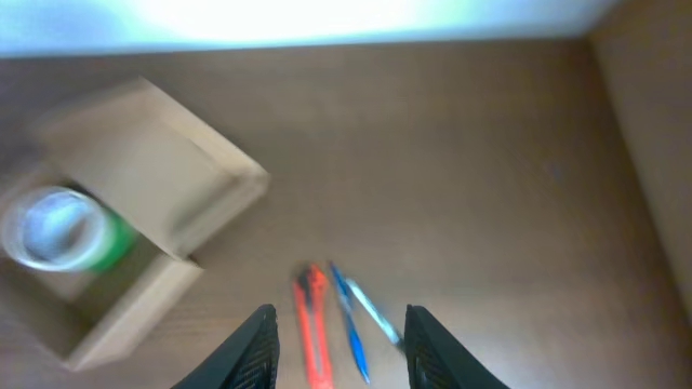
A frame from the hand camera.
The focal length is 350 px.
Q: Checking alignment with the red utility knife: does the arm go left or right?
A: Left
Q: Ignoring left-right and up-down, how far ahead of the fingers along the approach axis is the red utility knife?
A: About 30.3 centimetres
